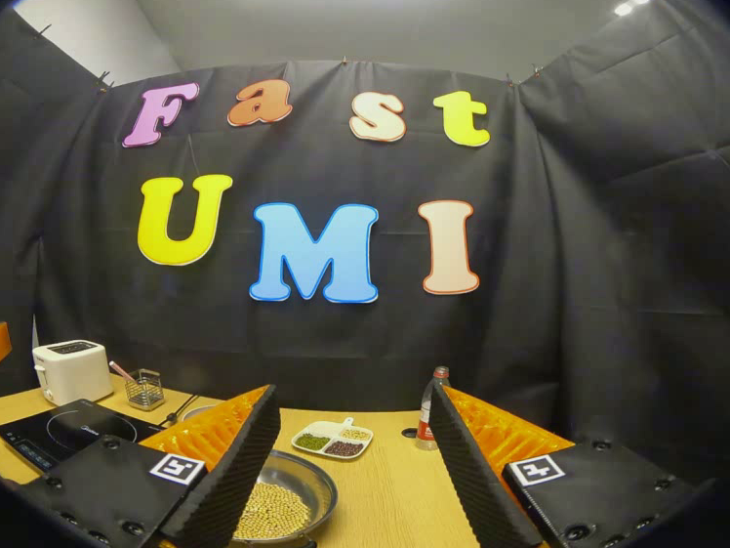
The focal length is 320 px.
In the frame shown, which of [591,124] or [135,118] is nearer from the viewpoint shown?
[591,124]

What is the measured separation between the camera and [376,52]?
75.35 inches

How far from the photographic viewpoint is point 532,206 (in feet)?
2.77

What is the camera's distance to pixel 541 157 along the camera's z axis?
837mm

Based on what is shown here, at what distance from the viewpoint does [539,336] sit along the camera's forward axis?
0.81 meters

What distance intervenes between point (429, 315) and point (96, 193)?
48.59 inches

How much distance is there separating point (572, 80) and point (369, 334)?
1079 mm

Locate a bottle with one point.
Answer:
[426,409]

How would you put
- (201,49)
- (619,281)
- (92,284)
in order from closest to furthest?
(619,281), (92,284), (201,49)

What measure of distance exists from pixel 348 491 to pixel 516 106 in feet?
4.48

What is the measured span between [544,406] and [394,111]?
120.8cm

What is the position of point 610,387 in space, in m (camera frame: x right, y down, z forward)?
(0.581, 0.314, 0.528)

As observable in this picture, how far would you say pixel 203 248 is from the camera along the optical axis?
0.83 m

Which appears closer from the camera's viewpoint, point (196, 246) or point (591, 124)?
point (591, 124)

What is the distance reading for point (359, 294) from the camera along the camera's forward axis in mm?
854

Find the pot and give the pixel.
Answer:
(282, 505)

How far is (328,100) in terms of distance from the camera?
928mm

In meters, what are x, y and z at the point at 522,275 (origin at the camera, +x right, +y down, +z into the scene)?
(0.463, 0.011, 0.841)

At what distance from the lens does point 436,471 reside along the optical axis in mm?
491

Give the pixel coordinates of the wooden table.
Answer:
(395,505)
